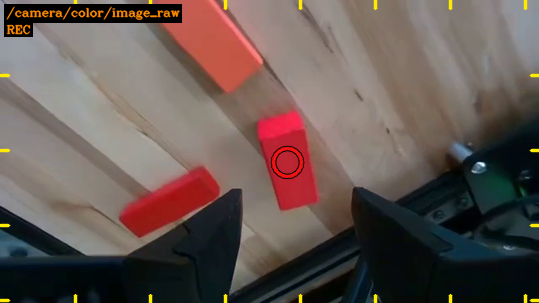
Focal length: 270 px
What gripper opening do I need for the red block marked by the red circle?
Around 2.8 cm
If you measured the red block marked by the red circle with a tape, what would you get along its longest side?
Around 6.7 cm
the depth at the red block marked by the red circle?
Around 17.8 cm
